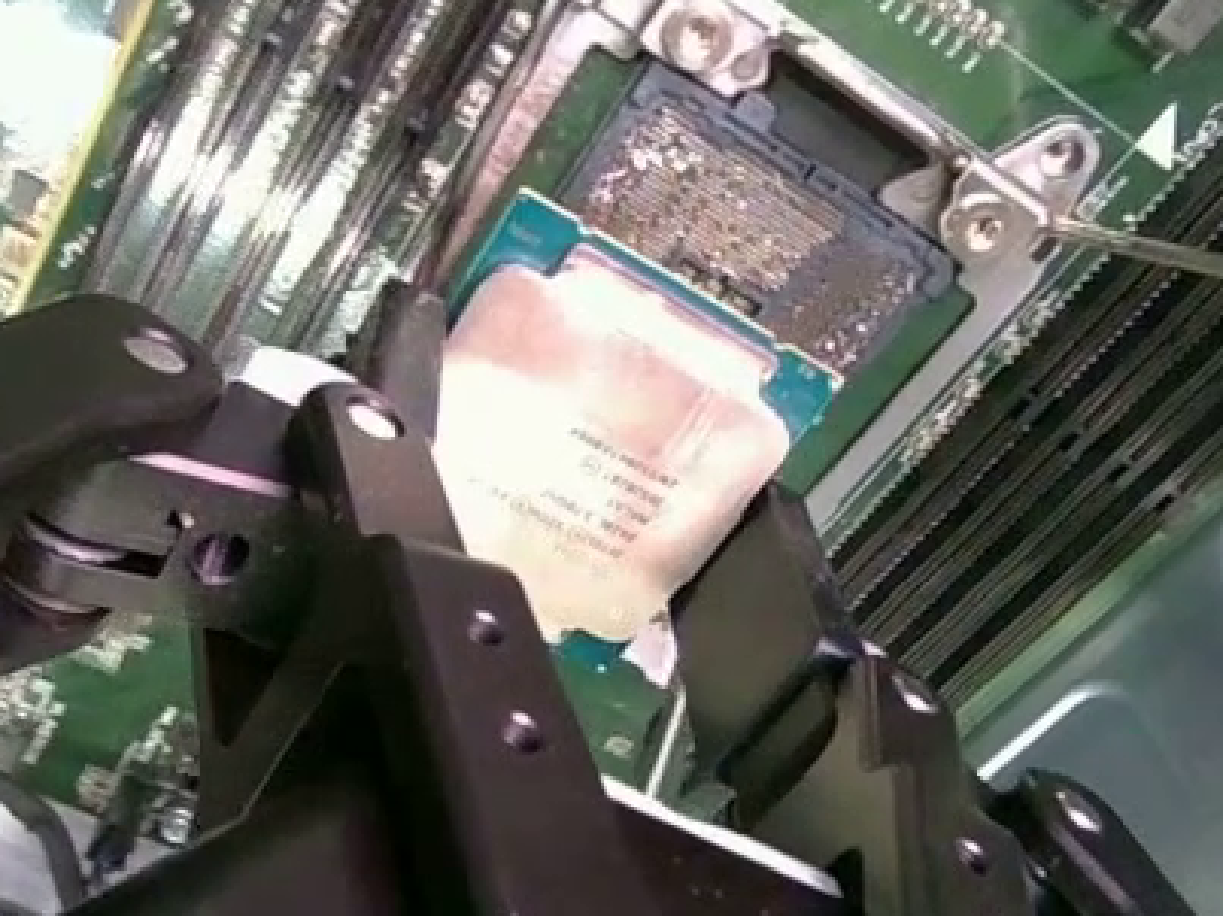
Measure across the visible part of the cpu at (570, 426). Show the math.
Real span ≈ 4.2 cm
Opposite edges: (443, 350), (734, 526)
Span in pixels = sqrt((734 - 443)^2 + (526 - 350)^2) = 340 px
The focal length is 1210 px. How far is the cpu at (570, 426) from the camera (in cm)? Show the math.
Distance from the camera = focal length * real span / span in pixels = 1210 * 4.2 / 340 = 14.9 cm
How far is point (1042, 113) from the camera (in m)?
0.156
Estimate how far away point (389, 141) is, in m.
0.158
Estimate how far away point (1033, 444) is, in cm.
18.1
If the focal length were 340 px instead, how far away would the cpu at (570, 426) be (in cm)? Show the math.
Distance from the camera = focal length * real span / span in pixels = 340 * 4.2 / 340 = 4.2 cm
